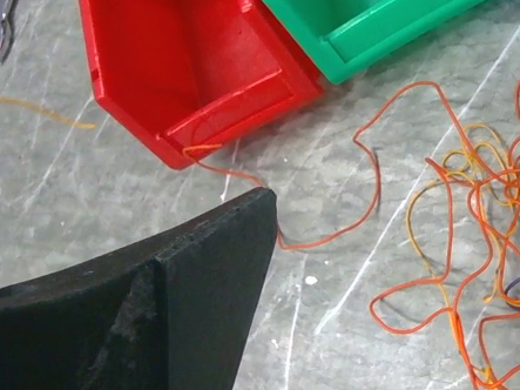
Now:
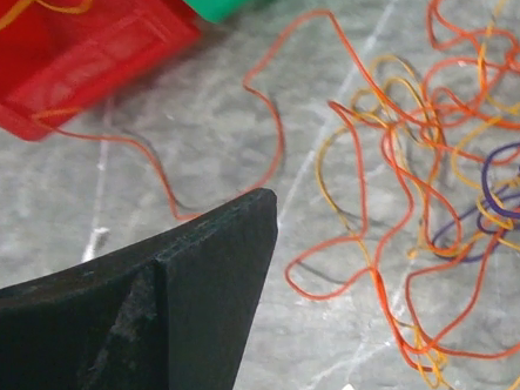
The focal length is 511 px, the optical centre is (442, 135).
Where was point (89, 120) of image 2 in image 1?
[221, 156]
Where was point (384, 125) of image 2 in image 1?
[472, 182]
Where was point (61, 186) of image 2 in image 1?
[187, 210]
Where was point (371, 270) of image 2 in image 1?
[449, 312]
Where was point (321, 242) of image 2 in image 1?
[403, 282]
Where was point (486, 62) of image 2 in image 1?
out of view
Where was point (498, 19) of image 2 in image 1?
out of view
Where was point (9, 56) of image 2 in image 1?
[169, 99]
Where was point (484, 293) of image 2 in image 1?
out of view
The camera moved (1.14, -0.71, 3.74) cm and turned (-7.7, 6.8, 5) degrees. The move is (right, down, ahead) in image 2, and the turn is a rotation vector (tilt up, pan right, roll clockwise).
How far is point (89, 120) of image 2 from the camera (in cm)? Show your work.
In image 1: (221, 156)
Lens distortion: small
Without the rotation = (221, 156) rotated by (7.7, -6.8, -5) degrees = (144, 110)
Parallax in x = 144 - 89 = 55 px
Pixels from centre = 144 - 442 = -298 px
Depth = (focal length × move right - pixels from centre × move ahead) / parallax = (511 × 1.14 - (-298) × 3.74) / 55 = (582.54 - (-1114.52)) / 55 = 1697.06 / 55 = 30.9 cm
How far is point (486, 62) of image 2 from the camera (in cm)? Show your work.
In image 1: out of view, so can't triangulate
Depth by eye ≈ 25.6 cm
